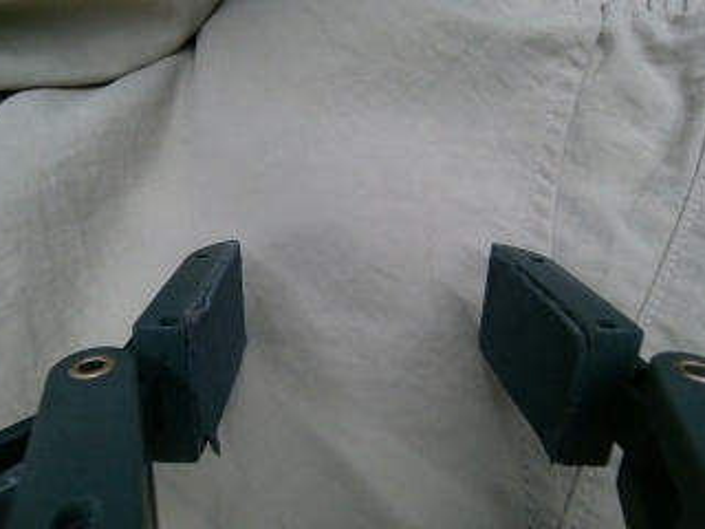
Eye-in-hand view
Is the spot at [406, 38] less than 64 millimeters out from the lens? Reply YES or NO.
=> NO
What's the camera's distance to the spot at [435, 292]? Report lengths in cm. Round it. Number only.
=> 10
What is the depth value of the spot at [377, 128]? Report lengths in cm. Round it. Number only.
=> 13
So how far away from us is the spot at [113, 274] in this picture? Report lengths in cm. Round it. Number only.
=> 10
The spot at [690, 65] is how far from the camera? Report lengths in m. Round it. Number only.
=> 0.14
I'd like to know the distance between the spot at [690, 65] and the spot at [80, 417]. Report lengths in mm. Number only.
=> 168
